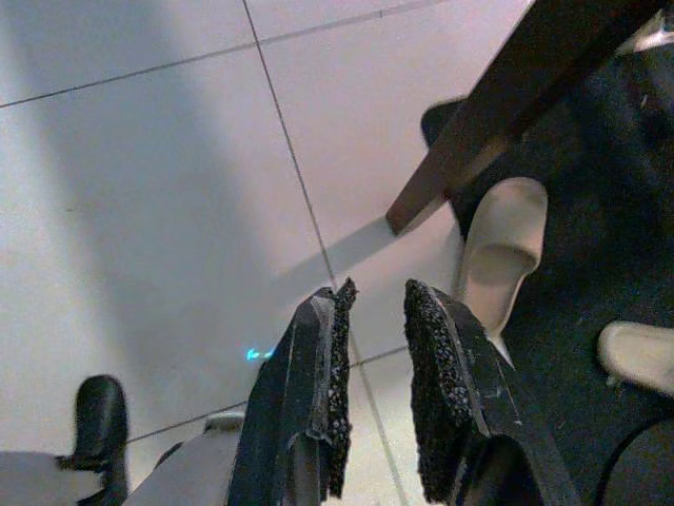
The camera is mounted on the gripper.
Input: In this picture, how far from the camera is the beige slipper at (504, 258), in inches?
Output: 25.4 inches
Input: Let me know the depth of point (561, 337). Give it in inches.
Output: 25.1 inches
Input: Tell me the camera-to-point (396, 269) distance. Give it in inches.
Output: 26.1 inches
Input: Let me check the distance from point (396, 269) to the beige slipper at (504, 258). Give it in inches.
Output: 6.4 inches
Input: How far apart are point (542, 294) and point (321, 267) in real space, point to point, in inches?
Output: 13.5 inches
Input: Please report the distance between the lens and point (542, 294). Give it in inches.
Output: 25.7 inches
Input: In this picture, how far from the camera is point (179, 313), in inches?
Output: 25.6 inches
